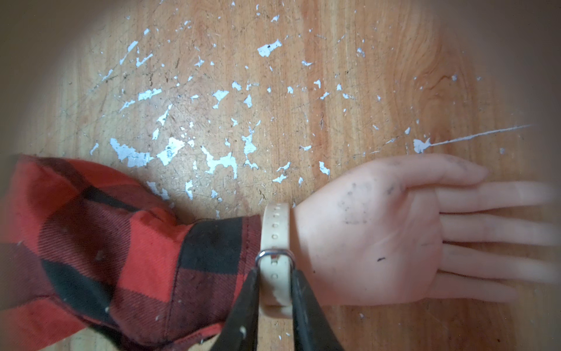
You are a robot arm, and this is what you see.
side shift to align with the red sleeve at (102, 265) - Left 8.5 cm
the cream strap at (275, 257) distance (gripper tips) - 1.3 cm
